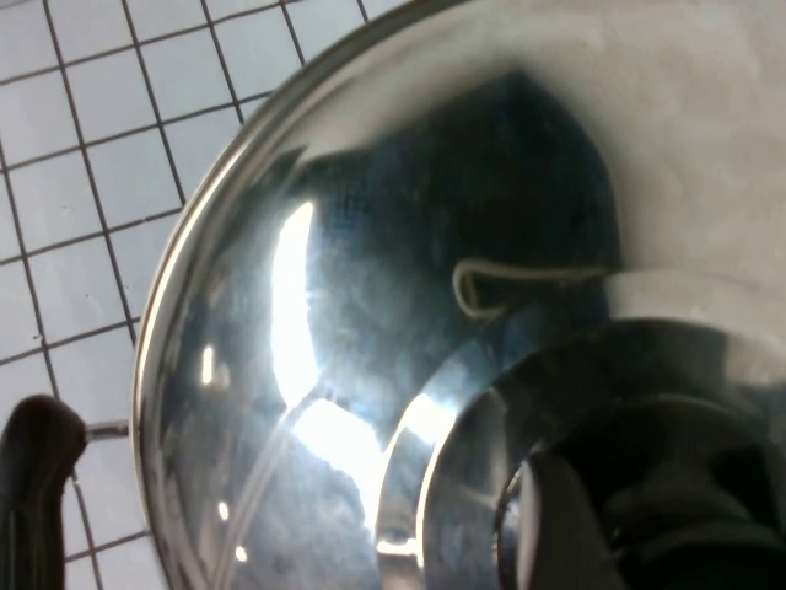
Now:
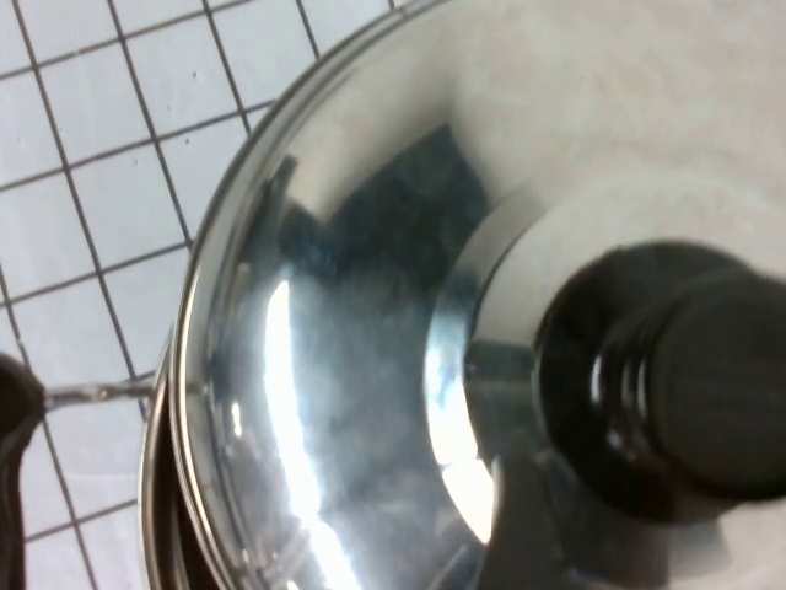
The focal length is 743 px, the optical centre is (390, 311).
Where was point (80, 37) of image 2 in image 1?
[150, 204]
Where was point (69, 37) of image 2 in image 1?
[140, 204]
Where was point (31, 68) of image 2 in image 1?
[104, 231]
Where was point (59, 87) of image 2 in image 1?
[129, 248]
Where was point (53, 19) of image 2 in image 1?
[126, 188]
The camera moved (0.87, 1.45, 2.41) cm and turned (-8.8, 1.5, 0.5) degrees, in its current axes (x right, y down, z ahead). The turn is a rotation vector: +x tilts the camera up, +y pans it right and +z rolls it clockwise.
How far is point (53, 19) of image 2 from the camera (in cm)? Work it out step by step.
Match in image 1: (126, 188)
Lens distortion: small
Corrected for the turn = (126, 188) rotated by (8.8, -1.5, -0.5) degrees = (92, 67)
Shift in y = 67 - 19 = 48 px
Pixels from centre = 67 - 311 = -244 px
Depth = (focal length * move down - pixels from centre * move ahead) / shift = (743 * 1.45 - (-244) * 2.41) / 48 = (1077.35 - (-588.04)) / 48 = 1665.39 / 48 = 34.7 cm
